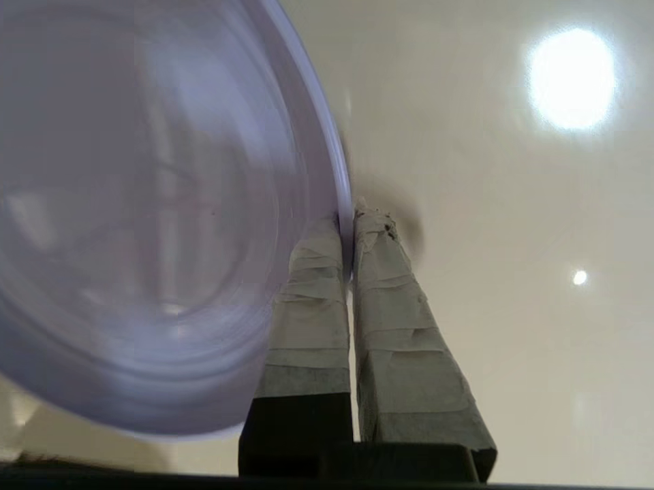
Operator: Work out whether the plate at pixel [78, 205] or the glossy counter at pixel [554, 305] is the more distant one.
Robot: The plate
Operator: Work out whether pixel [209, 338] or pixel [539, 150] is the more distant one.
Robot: Pixel [209, 338]
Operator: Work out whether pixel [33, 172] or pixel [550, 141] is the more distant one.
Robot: Pixel [33, 172]
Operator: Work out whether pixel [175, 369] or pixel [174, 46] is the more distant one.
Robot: Pixel [175, 369]
